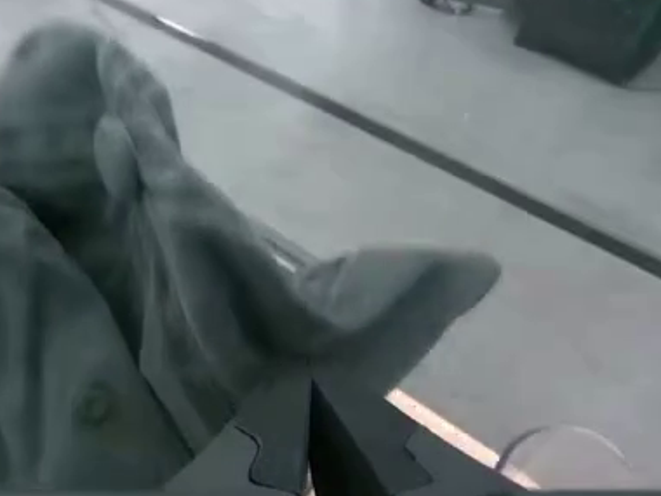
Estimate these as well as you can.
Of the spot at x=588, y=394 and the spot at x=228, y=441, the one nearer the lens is the spot at x=228, y=441.
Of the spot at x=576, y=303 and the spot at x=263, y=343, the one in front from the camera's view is the spot at x=263, y=343.
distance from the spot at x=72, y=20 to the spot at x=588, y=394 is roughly 2.1 m
